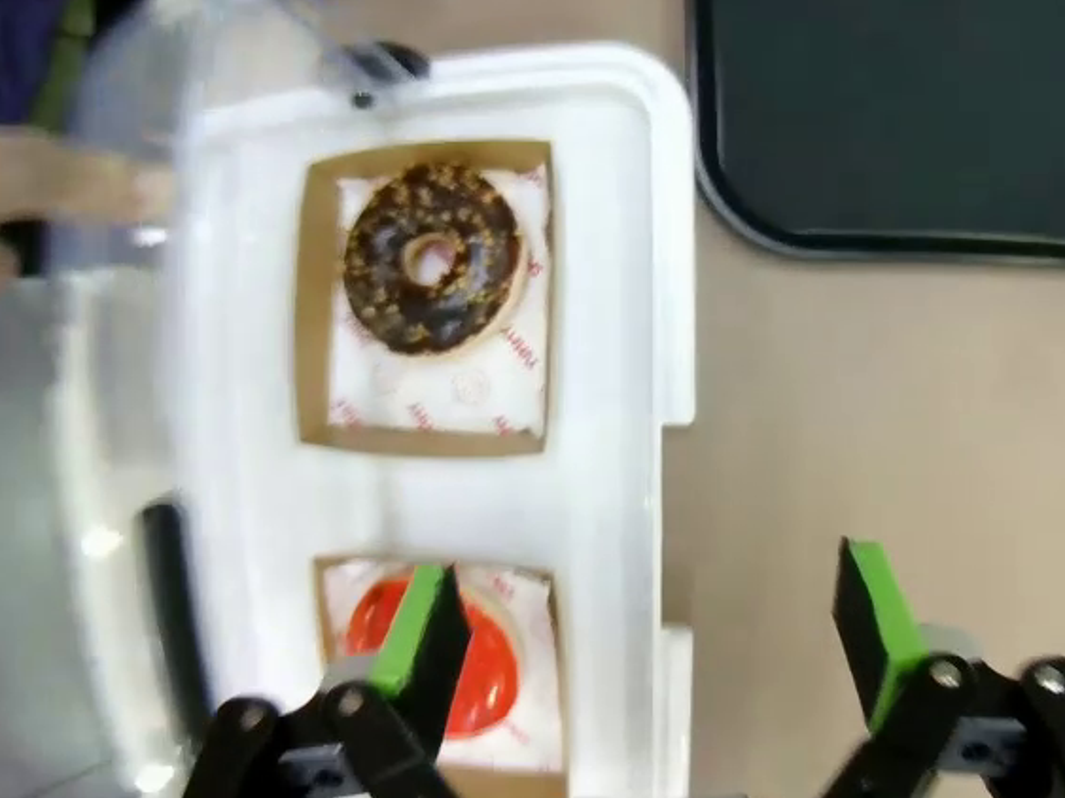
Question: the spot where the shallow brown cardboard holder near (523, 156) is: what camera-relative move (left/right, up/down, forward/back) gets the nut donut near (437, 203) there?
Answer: 3.9 cm to the right, 2.5 cm up and 0.9 cm forward

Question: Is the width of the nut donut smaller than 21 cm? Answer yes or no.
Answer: Yes

